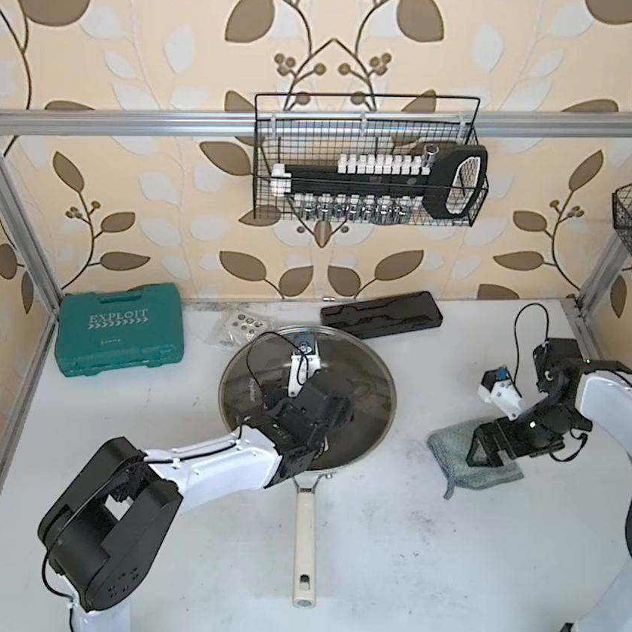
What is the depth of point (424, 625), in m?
0.824
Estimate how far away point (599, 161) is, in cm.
100.1
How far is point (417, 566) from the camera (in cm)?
86.8
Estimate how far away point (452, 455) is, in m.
0.965
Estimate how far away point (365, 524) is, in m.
0.911
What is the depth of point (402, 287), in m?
1.229
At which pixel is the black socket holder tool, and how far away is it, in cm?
(444, 182), 85.1 cm
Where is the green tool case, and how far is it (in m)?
(142, 323), 1.125 m
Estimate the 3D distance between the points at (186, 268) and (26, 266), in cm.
32.8
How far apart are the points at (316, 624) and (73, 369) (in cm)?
64.1
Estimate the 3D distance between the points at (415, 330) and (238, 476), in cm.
67.9
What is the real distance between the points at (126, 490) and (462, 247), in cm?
88.1
